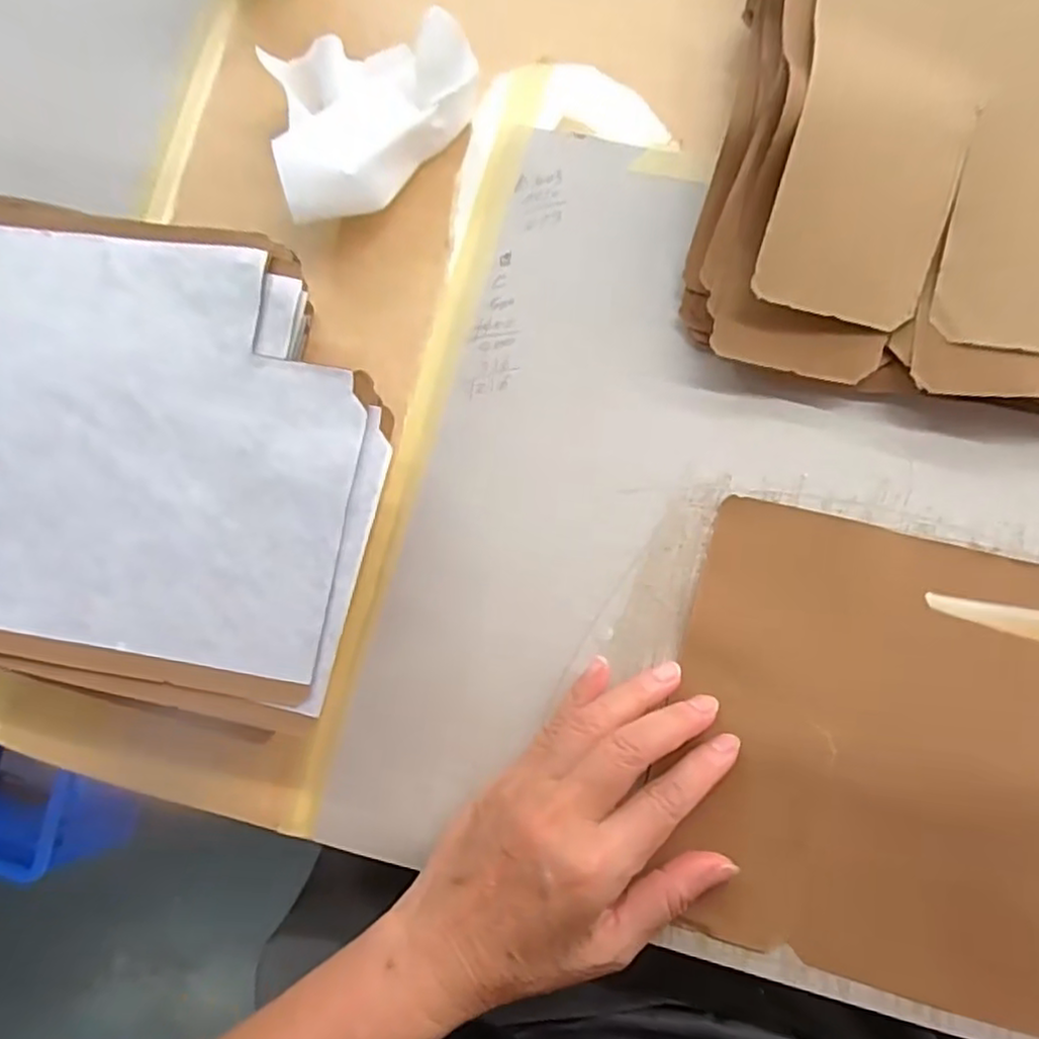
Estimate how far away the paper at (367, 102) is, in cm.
32.2
